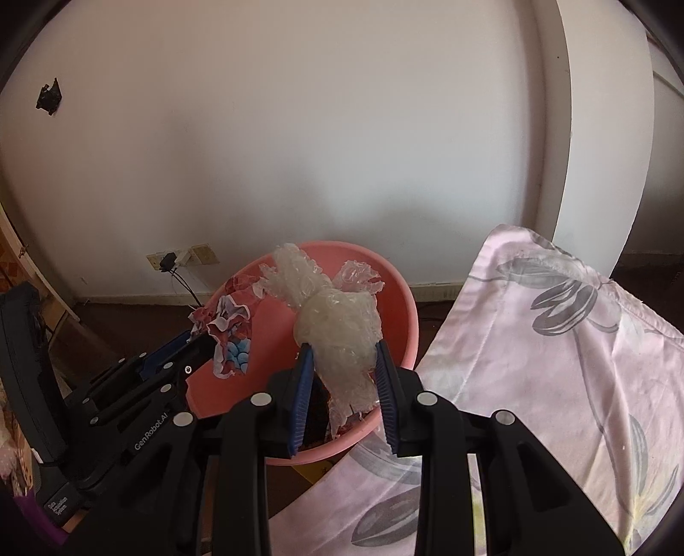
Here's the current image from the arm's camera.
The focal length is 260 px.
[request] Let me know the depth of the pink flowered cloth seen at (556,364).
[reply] 0.158 m
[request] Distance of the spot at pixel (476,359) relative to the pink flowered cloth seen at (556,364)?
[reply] 0.077 m
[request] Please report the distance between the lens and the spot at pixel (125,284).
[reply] 1.188 m
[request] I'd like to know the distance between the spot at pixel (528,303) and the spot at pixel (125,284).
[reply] 1.792 m
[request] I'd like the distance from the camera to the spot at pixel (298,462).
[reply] 0.139 m
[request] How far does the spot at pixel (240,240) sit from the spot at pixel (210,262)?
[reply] 0.202 m
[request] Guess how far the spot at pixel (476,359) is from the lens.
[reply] 0.183 m
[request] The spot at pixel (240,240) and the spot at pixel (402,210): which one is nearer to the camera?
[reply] the spot at pixel (402,210)
